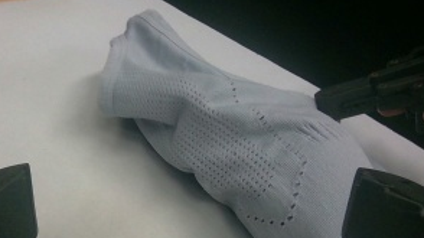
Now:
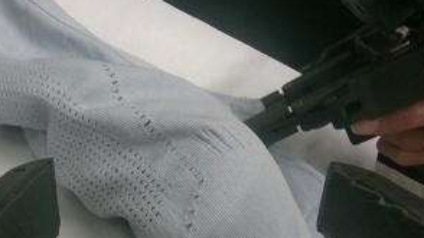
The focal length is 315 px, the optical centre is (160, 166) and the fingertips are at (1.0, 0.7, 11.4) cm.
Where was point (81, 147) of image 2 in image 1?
[205, 136]
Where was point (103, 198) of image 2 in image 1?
[221, 175]
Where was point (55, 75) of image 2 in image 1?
[191, 81]
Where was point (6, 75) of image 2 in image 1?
[152, 81]
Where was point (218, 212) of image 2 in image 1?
[320, 184]
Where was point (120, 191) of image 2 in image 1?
[237, 169]
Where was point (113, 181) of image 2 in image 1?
[232, 161]
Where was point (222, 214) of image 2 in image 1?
[323, 186]
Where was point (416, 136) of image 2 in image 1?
out of view
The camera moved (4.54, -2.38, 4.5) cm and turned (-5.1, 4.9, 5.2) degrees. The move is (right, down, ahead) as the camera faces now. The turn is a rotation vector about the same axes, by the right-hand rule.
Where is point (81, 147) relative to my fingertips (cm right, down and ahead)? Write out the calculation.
Same point in image 1: (205, 136)
Lens distortion: small
Without the rotation = (205, 136) rotated by (5.1, -4.9, -5.2) degrees = (174, 105)
Shift in x = 174 − 81 = 93 px
Pixels from centre = 174 − 160 = 14 px
Depth = (focal length × move right − pixels from centre × move ahead) ÷ shift = (315 × 4.54 − 14 × 4.5) ÷ 93 = (1430.1 − 63) ÷ 93 = 1367.1 ÷ 93 = 14.7 cm
Right of the camera = (x − centre x) × depth ÷ focal length = (81 − 160) × 14.7 ÷ 315 = -3.7 cm
Down from the camera = (y − centre y) × depth ÷ focal length = (147 − 166) × 14.7 ÷ 315 = -0.9 cm
From the fingertips = (right, down, depth) − fingertips = (-3.7, -0.9, 14.7) − (1.0, 0.7, 11.4) = (-4.7, -1.6, 3.3) cm
Between the fingers? no
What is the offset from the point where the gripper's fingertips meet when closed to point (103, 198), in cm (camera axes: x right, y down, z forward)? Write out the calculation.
Same point in image 1: (221, 175)
Lens distortion: small
Without the rotation = (221, 175) rotated by (5.1, -4.9, -5.2) degrees = (193, 143)
Shift in x = 193 − 103 = 90 px
Pixels from centre = 193 − 160 = 33 px
Depth = (focal length × move right − pixels from centre × move ahead) ÷ shift = (315 × 4.54 − 33 × 4.5) ÷ 90 = (1430.1 − 148.5) ÷ 90 = 1281.6 ÷ 90 = 14.2 cm
Right of the camera = (x − centre x) × depth ÷ focal length = (103 − 160) × 14.2 ÷ 315 = -2.6 cm
Down from the camera = (y − centre y) × depth ÷ focal length = (198 − 166) × 14.2 ÷ 315 = 1.4 cm
From the fingertips = (right, down, depth) − fingertips = (-2.6, 1.4, 14.2) − (1.0, 0.7, 11.4) = (-3.6, 0.7, 2.8) cm
Between the fingers? no
